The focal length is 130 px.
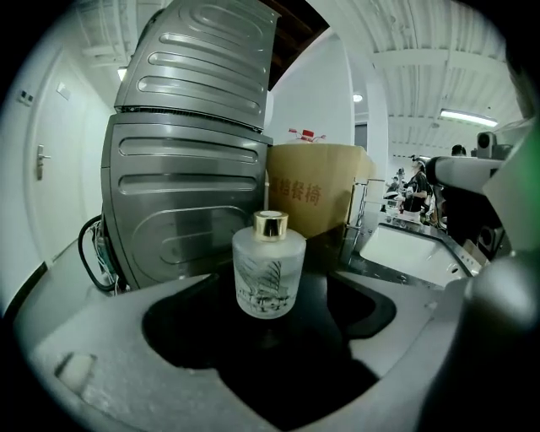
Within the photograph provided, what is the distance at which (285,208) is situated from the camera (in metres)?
0.677

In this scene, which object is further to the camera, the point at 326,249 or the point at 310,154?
the point at 310,154

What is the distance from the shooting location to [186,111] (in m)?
0.244

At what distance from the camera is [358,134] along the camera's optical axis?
180.83 inches

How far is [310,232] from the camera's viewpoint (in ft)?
1.908

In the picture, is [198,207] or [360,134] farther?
[360,134]

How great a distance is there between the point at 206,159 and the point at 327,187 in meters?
0.454

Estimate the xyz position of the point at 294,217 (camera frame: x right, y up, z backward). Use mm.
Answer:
(116, -17, -638)

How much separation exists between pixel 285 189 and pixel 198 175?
17.31 inches

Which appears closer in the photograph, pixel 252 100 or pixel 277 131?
pixel 252 100

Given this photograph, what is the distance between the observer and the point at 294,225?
64.4 cm

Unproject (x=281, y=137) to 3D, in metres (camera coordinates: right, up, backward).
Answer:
(0.107, 0.880, -1.339)

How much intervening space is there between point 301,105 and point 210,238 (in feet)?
4.826

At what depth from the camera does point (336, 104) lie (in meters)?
0.821

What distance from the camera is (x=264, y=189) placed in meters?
0.488

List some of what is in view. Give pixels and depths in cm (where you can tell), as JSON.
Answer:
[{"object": "cardboard box", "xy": [316, 197], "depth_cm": 53.8}, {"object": "frosted glass bottle", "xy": [268, 274]}, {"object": "ribbed grey metal machine", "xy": [190, 161], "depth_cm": 29.4}, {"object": "black sink counter", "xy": [278, 364]}]

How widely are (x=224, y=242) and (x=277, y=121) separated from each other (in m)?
1.546

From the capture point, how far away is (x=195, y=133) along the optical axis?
27.8 cm
